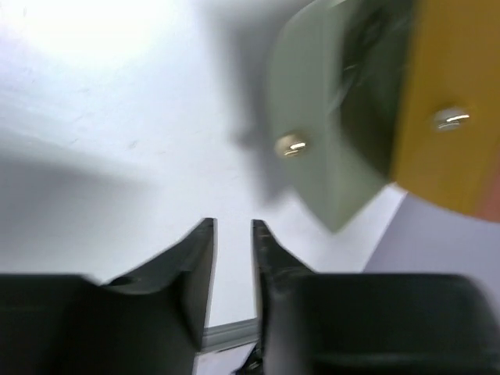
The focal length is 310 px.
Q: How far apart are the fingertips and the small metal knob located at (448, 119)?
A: Right now, the small metal knob located at (448, 119) is 21.7 cm from the gripper tips.
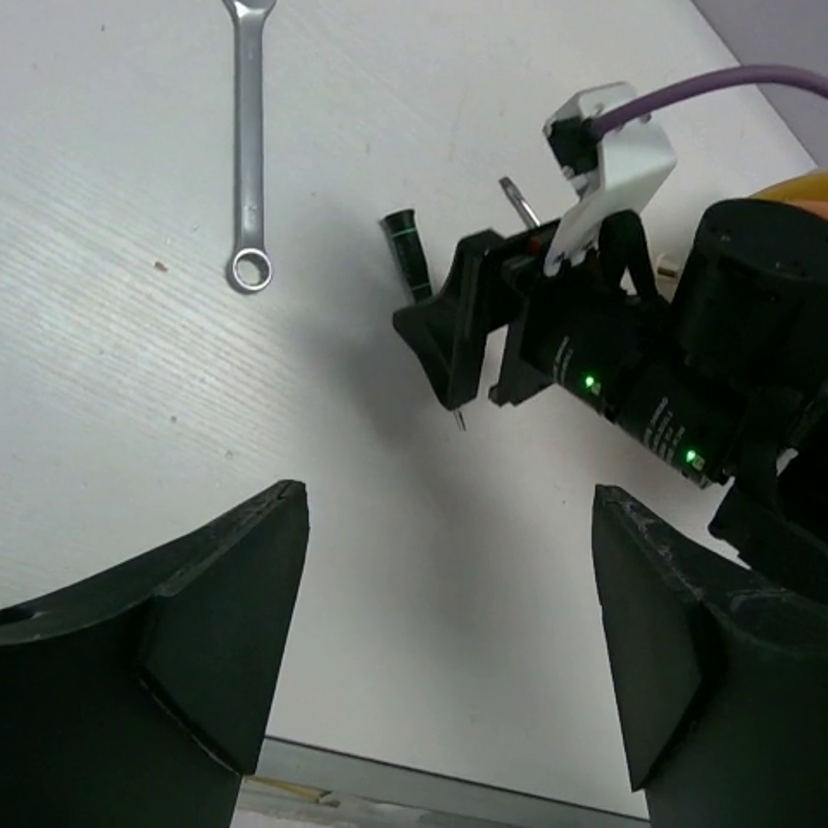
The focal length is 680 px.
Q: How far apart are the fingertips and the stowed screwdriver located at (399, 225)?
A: Right now, the stowed screwdriver located at (399, 225) is 31.1 cm from the gripper tips.
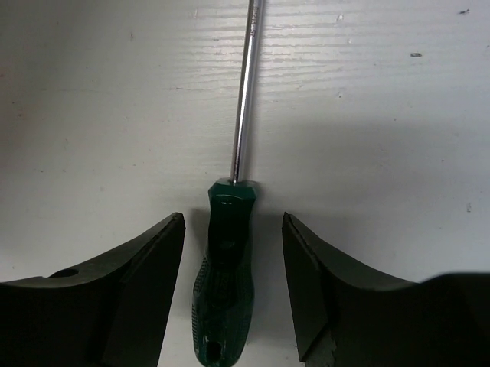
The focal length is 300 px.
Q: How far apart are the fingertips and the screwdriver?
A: Right now, the screwdriver is 3.1 cm from the gripper tips.
